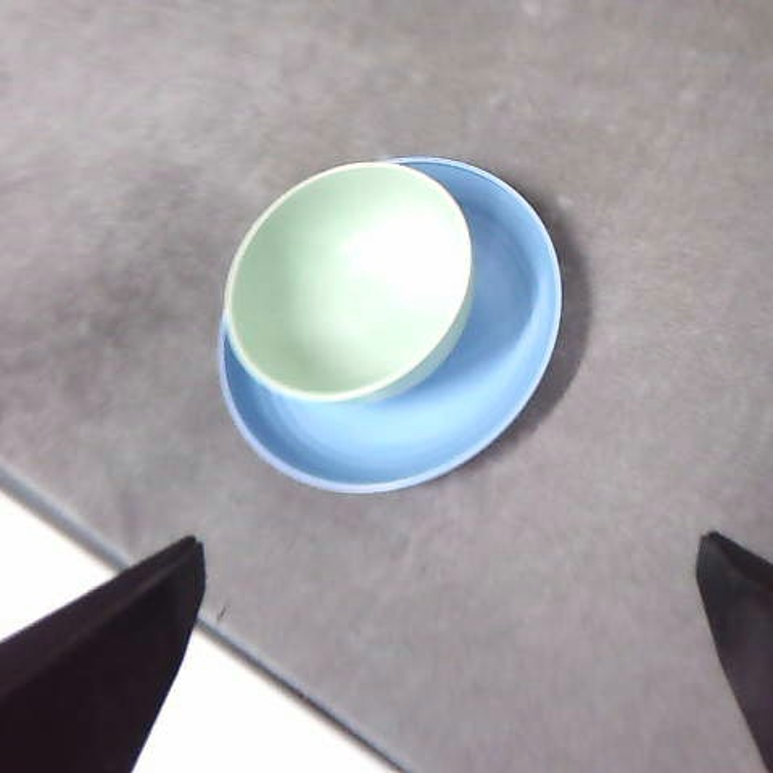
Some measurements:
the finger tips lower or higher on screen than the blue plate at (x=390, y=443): Lower.
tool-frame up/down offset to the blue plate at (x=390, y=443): 9.8 cm down.
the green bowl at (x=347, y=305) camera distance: 42.0 cm.
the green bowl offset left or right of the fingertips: 6.0 cm to the left.
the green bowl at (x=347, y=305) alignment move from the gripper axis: 6.0 cm to the left, then 3.7 cm down.
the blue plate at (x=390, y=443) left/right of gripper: Left.
